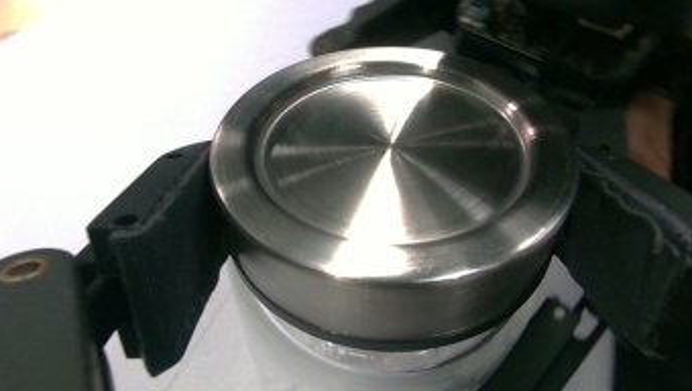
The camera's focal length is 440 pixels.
Question: How far back from the lens is the surface at 45,302?
Answer: 64 millimetres

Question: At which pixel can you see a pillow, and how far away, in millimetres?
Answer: pillow not found

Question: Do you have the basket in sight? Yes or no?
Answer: no

Question: Could you work out the distance between the surface at 426,210 and the surface at 501,15?
Answer: 72 millimetres

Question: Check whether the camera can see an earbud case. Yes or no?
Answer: no

